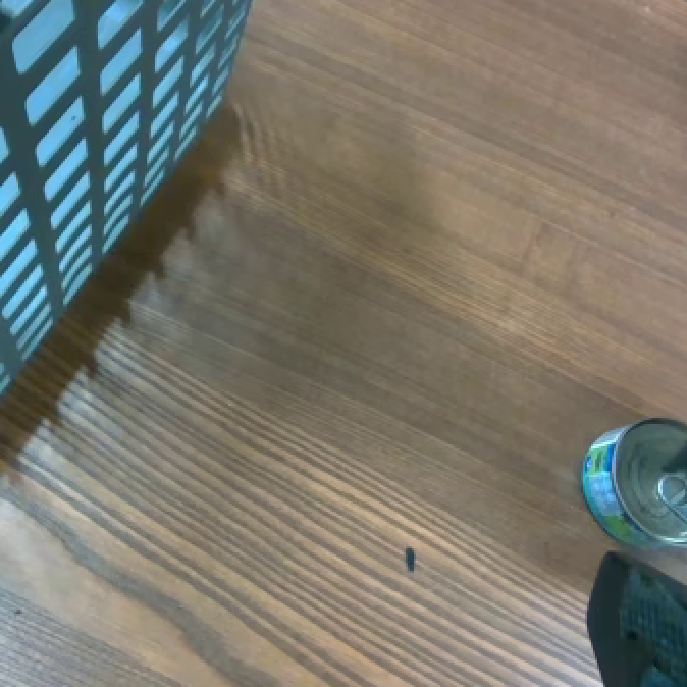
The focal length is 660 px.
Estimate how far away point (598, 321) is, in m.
0.45
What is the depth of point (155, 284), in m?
0.41
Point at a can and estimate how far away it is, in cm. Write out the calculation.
Location: (657, 508)
Edge pixels: (652, 421), (658, 545)
Size in the image = sqrt((658 - 652)^2 + (545 - 421)^2) = 124 px
Real size ≈ 7.0 cm
Depth = focal length * real size / size in the image = 660 * 7.0 / 124 = 37.3 cm
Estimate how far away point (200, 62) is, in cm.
32.0
